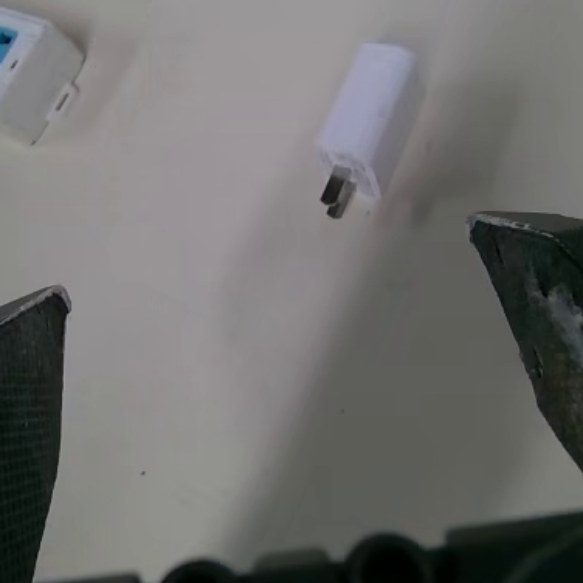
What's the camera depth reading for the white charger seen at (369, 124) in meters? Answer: 0.208
